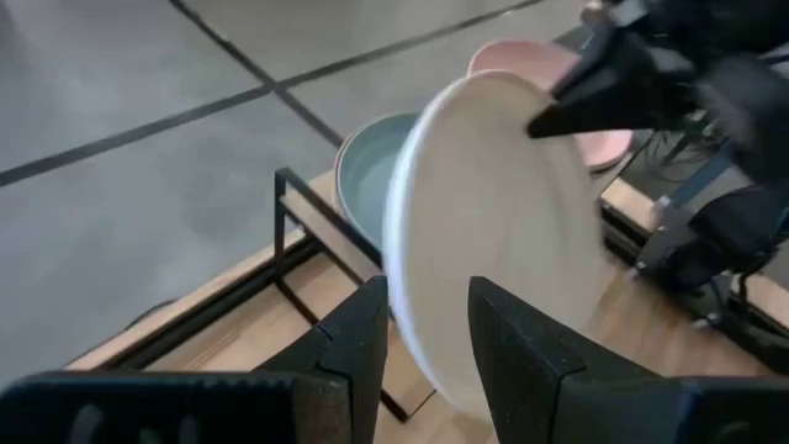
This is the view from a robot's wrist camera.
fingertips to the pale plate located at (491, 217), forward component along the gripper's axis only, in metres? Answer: 0.123m
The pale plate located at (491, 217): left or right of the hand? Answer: right
